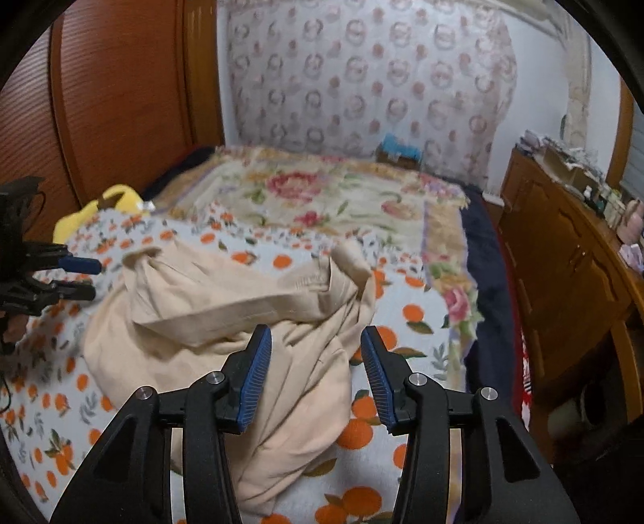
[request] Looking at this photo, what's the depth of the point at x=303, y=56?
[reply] 139.7 centimetres.
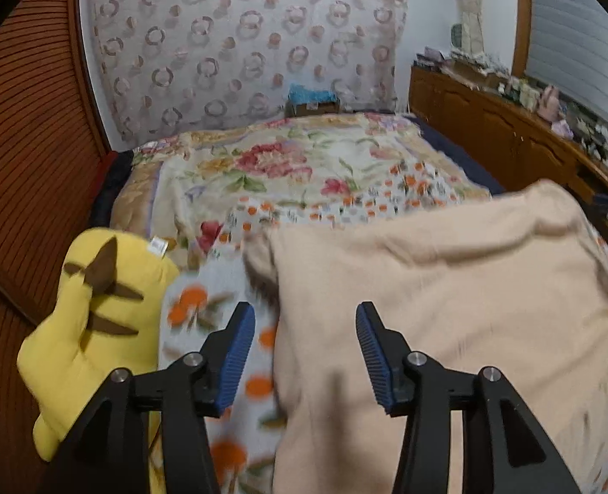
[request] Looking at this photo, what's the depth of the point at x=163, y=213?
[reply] 68.1 centimetres.
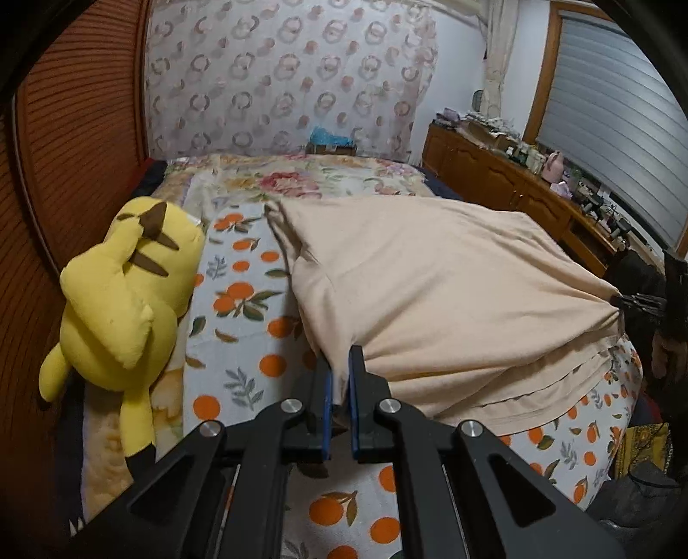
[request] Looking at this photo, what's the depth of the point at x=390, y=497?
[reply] 13.0 centimetres.
